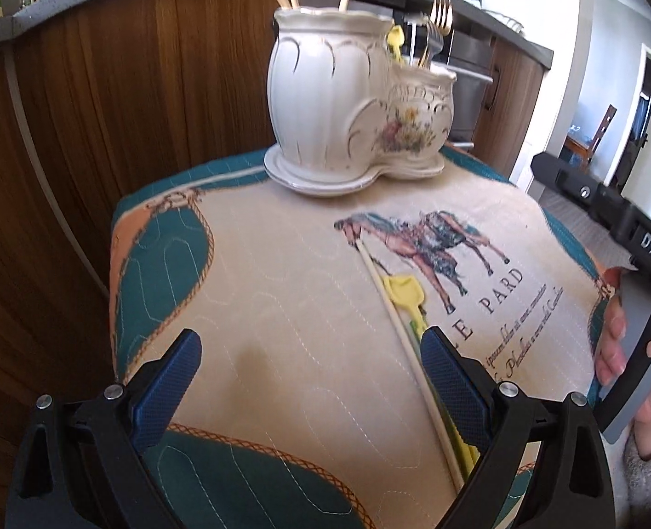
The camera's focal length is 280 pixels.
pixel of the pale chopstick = (399, 327)
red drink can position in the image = no red drink can in view
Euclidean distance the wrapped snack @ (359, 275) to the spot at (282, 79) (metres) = not found
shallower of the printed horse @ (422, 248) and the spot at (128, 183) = printed horse @ (422, 248)
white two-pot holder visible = yes
